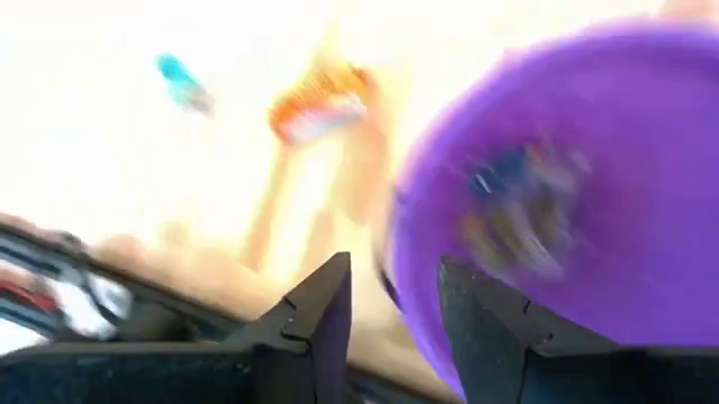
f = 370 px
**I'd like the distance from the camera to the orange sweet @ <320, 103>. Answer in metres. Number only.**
0.257

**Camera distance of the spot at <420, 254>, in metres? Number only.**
0.158

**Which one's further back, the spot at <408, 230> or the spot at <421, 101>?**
spot at <421, 101>

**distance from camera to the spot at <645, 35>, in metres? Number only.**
0.125

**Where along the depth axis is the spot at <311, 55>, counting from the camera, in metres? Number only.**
0.267

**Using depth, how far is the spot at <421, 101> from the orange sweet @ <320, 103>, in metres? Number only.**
0.073

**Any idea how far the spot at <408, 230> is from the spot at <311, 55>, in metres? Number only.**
0.180

